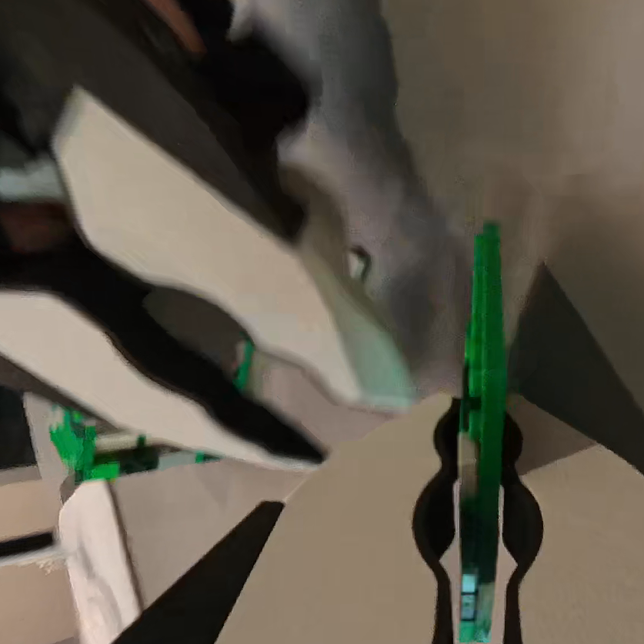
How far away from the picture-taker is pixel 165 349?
17.7cm

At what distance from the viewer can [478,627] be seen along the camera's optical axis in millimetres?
111

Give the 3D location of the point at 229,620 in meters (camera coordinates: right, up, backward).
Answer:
(-0.011, -0.037, -0.075)

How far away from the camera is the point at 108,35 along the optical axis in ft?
0.39

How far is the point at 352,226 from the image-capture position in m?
0.22

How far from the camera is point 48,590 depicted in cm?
356.3

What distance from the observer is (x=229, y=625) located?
7.4 cm

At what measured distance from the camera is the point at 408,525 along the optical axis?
87 mm

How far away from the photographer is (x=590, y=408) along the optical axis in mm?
137

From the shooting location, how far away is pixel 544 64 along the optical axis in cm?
15.0
